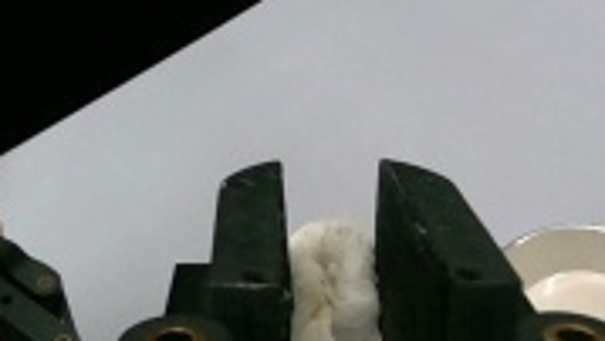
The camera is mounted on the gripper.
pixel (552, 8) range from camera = 406 mm.
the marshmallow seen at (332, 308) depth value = 97 mm.
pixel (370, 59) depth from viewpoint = 435 mm.
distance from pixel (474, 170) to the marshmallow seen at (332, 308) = 248 mm.
